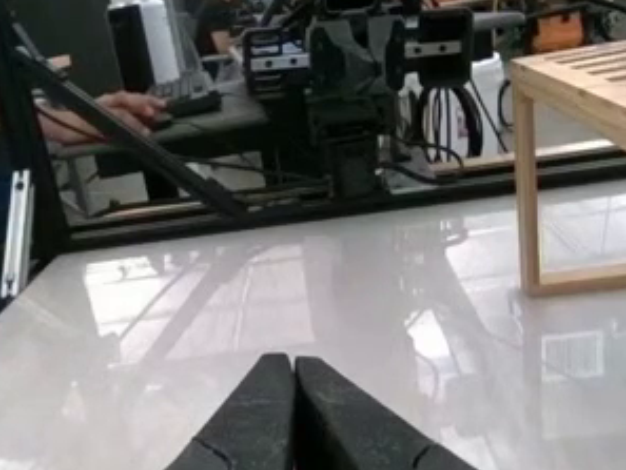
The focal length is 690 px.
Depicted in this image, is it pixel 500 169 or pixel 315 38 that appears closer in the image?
pixel 315 38

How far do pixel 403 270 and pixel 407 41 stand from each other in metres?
0.192

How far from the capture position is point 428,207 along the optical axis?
758 millimetres

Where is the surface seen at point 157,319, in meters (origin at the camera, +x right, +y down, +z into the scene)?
(-0.137, 0.074, 0.582)

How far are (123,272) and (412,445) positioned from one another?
0.663m

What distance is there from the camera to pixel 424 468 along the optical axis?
0.069 m

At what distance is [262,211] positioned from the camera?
2.543ft

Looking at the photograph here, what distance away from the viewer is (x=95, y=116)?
729 mm

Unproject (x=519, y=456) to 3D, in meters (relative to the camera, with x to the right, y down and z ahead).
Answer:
(0.105, 0.115, 0.363)

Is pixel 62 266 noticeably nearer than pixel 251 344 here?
No

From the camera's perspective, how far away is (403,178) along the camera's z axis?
81.9 centimetres

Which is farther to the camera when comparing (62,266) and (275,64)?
(62,266)

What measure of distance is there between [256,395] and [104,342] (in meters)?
0.498

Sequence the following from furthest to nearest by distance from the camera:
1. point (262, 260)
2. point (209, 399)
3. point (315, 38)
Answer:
point (262, 260)
point (315, 38)
point (209, 399)

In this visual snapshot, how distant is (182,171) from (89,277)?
15.6 cm

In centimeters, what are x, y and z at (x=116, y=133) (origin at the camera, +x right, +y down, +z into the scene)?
(-21.6, -11.1, 73.8)

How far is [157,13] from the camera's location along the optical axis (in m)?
1.783

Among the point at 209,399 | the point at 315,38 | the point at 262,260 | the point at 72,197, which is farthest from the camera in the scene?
the point at 72,197

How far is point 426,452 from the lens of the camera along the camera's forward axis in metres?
0.073

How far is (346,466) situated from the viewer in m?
0.072

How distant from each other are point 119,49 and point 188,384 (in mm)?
1506

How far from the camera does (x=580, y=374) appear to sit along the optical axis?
428 mm

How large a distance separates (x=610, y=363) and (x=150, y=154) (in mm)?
506
